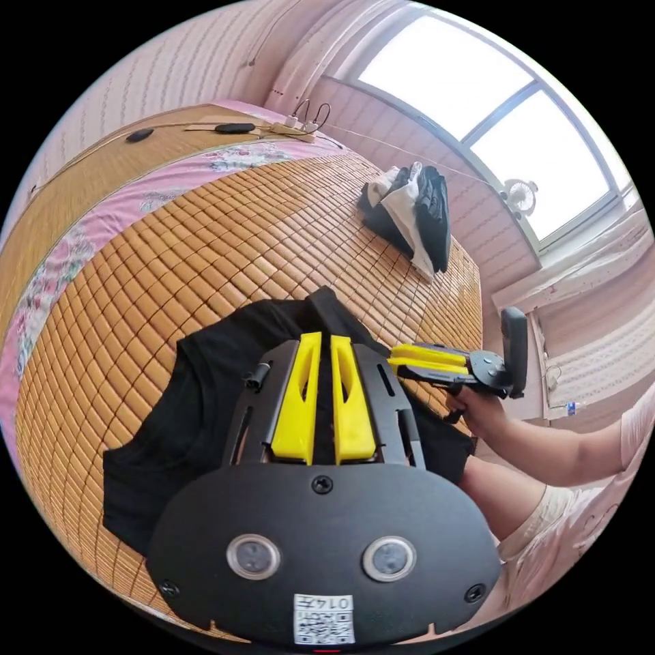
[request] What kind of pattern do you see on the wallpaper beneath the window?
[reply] vertical stripes
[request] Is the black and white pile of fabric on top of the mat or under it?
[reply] on
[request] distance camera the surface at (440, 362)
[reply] Depth: 0.25 meters.
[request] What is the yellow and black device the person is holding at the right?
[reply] a hand-held gripper
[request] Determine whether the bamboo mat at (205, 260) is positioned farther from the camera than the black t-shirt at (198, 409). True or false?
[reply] true
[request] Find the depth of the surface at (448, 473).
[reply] Maybe 0.31 meters.
